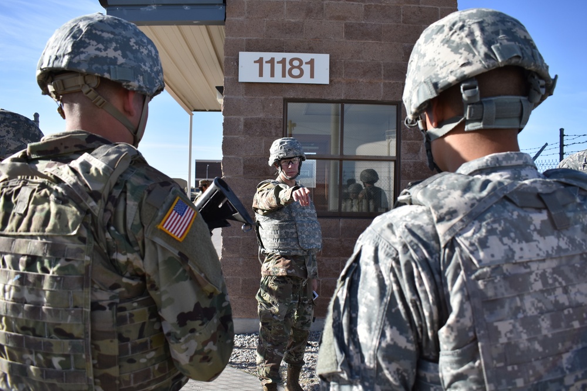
To pick up the camouflage combat helmet @ (471, 60), how wide is it across?
1: 0.55 metres
2: 0.25 metres

2: 0.25 metres

Find the distance between the helmet chin strap @ (97, 99) and the digital camouflage uniform sleeve @ (185, 284).
1: 0.72 metres
2: 1.29 metres
3: 2.31 metres
4: 0.40 metres

4: 0.40 metres

